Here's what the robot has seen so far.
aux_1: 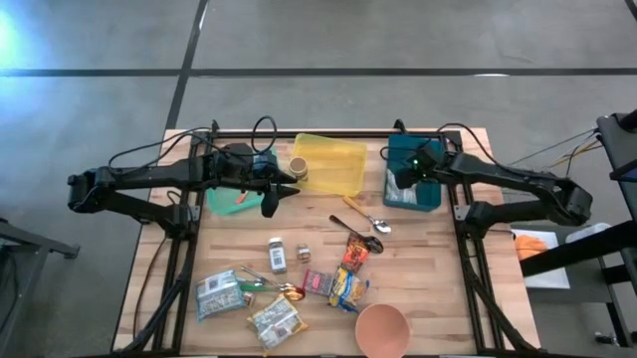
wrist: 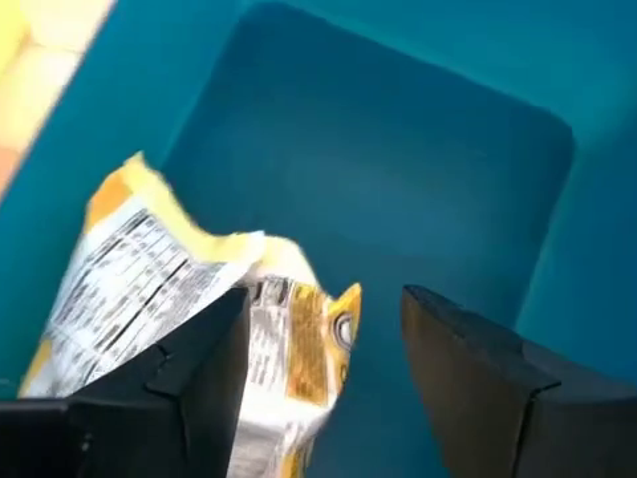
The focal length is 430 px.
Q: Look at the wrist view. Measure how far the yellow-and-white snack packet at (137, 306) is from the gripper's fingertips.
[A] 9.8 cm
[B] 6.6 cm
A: B
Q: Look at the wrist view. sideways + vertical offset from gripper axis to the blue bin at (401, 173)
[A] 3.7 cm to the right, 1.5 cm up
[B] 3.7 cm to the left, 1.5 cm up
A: A
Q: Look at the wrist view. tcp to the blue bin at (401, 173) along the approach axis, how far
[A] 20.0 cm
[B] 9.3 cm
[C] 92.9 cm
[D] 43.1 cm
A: B
